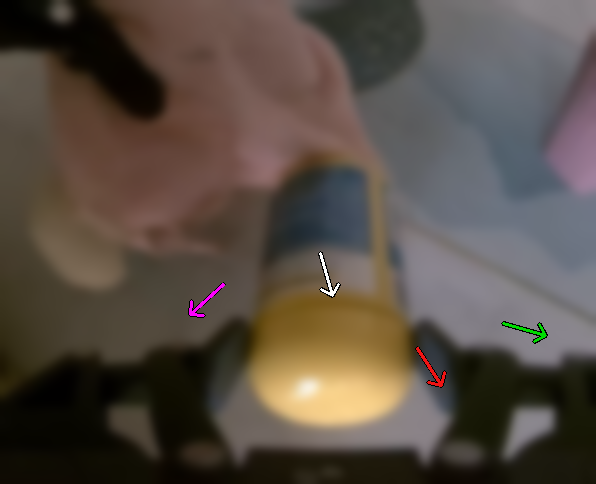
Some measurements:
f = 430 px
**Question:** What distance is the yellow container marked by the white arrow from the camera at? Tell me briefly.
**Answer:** 13.2 cm from the camera.

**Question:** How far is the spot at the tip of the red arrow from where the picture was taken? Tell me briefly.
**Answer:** Estimated at 10.5 cm.

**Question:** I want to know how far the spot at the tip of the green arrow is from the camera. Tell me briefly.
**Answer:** Approximately 21.3 cm.

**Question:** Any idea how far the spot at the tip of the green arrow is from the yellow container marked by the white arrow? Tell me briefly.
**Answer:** Looks like 15.4 cm.

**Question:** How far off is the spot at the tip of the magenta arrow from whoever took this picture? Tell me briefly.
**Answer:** Close to 22.0 cm.

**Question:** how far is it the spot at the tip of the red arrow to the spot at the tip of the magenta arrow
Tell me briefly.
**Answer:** About 14.7 cm.

